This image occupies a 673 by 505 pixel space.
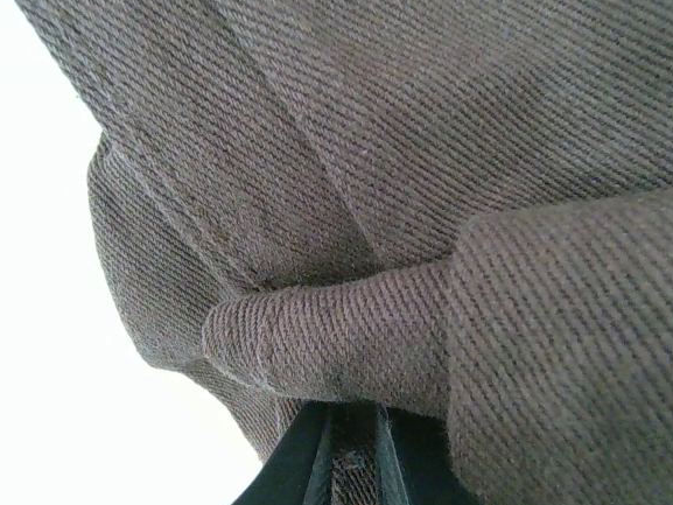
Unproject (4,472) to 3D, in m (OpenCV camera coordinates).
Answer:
(-0.117, 0.077, 0.161)

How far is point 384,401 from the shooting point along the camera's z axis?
3.05 inches

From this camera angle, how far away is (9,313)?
0.136 m

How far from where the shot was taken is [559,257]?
64 millimetres

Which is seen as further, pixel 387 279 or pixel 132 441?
pixel 132 441

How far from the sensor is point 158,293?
99 mm

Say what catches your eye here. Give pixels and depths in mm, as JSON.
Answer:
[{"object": "brown cloth", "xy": [360, 205], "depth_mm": 83}]

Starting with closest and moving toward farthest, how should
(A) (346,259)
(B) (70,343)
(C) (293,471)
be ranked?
(C) (293,471) → (A) (346,259) → (B) (70,343)

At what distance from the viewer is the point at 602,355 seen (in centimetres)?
5.9

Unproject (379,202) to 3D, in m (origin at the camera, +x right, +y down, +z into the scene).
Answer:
(0.008, -0.009, 0.083)

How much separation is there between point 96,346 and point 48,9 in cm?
8.5

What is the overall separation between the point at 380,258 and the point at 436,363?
0.023 m

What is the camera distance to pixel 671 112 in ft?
0.228

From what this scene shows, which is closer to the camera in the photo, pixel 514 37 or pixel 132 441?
pixel 514 37

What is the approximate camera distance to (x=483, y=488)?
0.209 feet

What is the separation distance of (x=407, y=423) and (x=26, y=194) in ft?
0.369

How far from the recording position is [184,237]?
9.4 cm

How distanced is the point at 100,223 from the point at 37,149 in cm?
3.6
